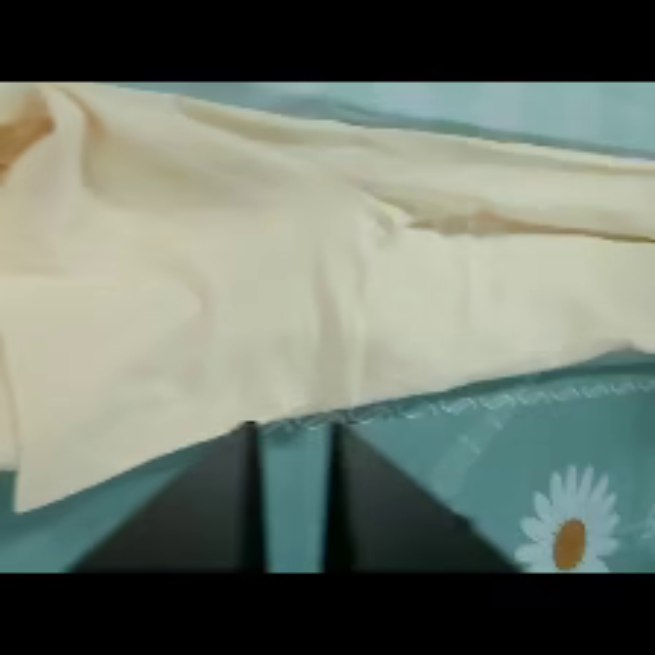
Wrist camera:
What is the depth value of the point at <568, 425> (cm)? 48.6
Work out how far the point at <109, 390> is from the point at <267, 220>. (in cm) 11.1
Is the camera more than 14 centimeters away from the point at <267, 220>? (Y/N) Y
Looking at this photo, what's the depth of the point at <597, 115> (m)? 0.477
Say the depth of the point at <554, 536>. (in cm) 48.7
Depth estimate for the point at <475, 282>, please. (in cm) 42.5
